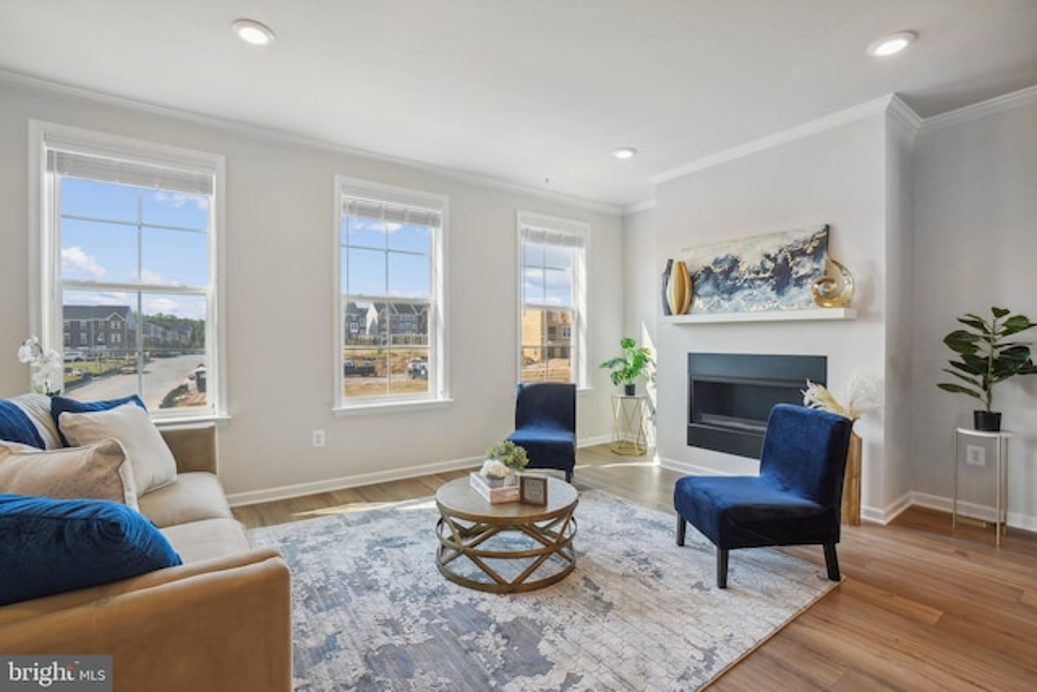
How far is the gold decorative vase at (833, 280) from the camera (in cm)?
330.3
